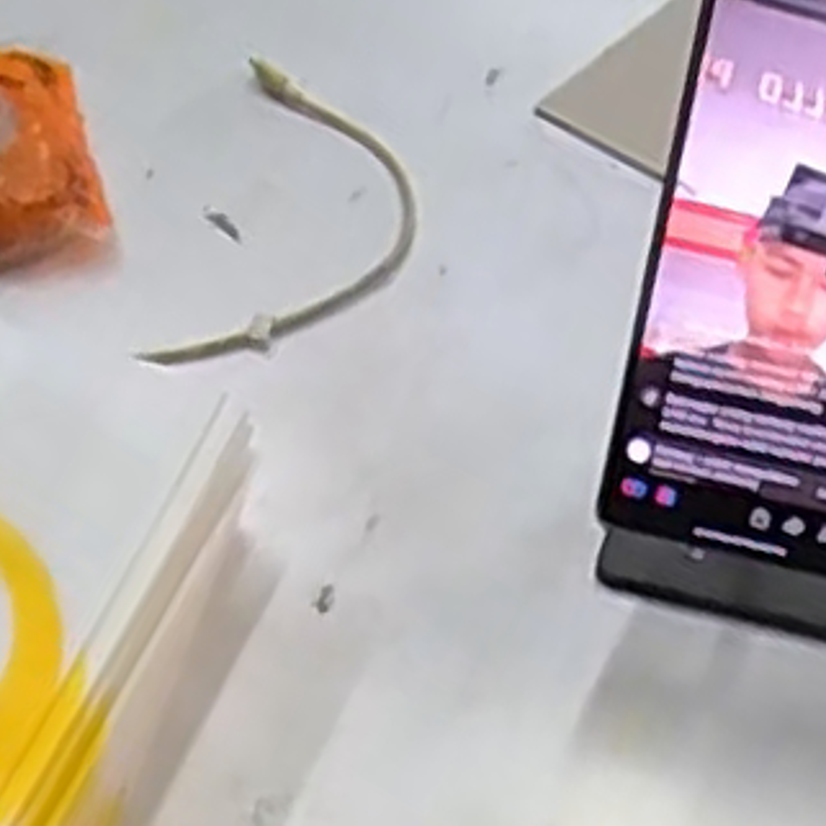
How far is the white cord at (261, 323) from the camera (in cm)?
56.7
